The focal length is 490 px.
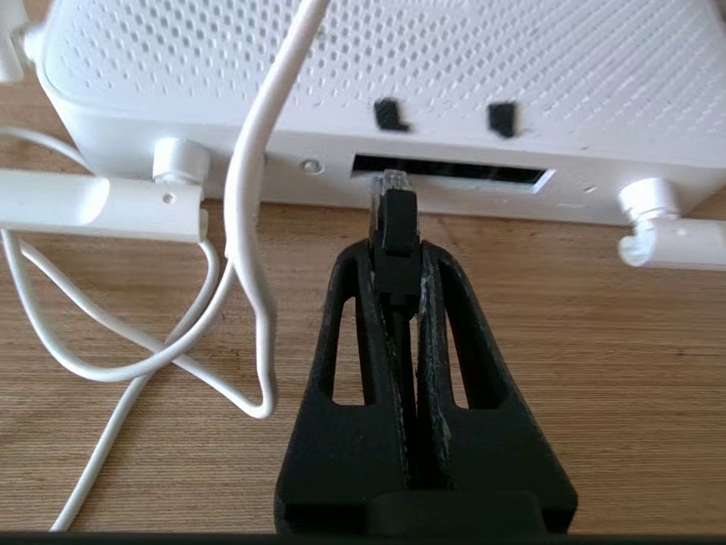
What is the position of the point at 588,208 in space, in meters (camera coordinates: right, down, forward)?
(0.074, -0.021, 0.163)

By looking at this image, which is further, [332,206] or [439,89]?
[332,206]

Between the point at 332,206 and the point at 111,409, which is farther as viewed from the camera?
the point at 332,206

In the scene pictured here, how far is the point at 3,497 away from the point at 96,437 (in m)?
0.02

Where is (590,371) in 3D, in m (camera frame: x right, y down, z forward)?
(0.069, 0.030, 0.150)

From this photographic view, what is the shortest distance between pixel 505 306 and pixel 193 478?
0.337 ft

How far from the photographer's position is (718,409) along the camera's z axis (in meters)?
0.15

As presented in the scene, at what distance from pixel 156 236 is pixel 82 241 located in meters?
0.04

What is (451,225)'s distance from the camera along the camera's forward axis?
0.543 ft

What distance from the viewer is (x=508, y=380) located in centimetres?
8.7

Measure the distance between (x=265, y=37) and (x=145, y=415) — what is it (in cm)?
10.9

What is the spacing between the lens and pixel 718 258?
5.65 inches

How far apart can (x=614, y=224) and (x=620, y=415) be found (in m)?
0.07

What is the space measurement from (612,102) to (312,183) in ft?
0.30

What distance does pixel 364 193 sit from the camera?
0.15m

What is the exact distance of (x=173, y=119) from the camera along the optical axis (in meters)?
0.13

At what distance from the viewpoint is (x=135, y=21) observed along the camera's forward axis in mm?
134

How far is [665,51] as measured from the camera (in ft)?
0.52

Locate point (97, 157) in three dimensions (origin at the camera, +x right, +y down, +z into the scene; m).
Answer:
(-0.077, -0.033, 0.141)

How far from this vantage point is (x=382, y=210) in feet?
0.39

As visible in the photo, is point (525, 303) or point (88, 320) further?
point (525, 303)
